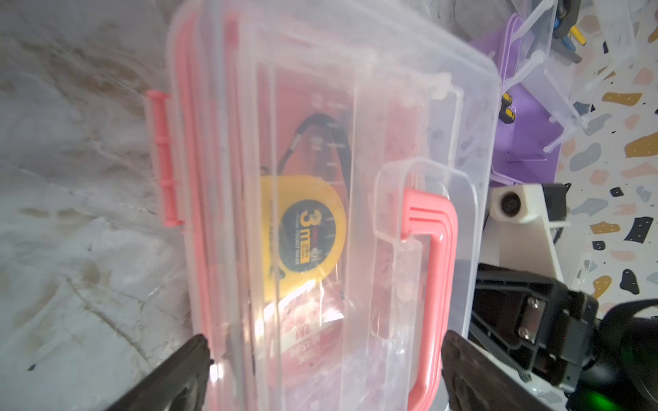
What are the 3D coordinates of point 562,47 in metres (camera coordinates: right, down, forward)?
(0.299, -0.196, 0.291)

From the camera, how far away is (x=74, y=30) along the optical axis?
0.394 feet

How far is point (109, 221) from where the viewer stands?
0.455 ft

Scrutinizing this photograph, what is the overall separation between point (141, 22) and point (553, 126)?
546mm

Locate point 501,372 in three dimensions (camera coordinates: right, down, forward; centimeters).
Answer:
(5.3, 4.5, 6.9)

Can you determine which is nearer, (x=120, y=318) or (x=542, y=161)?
(x=120, y=318)

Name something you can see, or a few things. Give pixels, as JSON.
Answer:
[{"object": "yellow tape measure", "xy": [303, 227]}]

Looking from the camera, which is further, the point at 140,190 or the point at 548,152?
the point at 548,152

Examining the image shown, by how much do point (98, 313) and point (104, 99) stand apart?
120 mm

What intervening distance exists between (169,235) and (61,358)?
8.6 centimetres

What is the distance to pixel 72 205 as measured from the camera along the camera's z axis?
0.129 m

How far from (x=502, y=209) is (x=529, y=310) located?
0.078 metres

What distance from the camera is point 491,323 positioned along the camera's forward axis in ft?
0.581

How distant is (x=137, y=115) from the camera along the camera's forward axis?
13.9 cm

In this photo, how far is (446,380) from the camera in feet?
0.290

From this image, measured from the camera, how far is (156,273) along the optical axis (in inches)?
6.14

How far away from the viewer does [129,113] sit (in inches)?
5.38

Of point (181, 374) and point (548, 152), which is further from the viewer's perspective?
point (548, 152)
